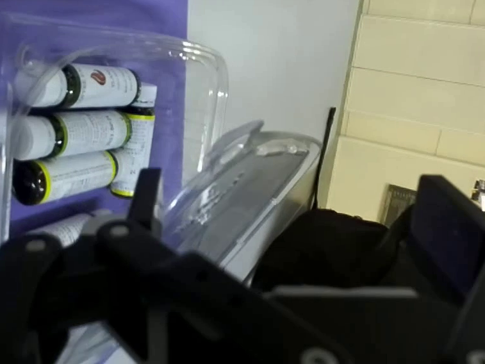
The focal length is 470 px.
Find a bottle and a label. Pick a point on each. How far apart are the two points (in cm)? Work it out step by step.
Bottle: at (60, 134), depth ≈ 24.0 cm
Label: at (108, 81), depth ≈ 26.3 cm
Difference in the image plane ≈ 3.6 cm
Depth difference = 26.3 - 24.0 = 2.3 cm
Total distance = √(difference in the image plane² + depth difference²) = √(3.6² + 2.3²) = 4.3 cm
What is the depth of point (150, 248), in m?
0.109
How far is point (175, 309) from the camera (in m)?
0.088
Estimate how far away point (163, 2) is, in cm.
33.9
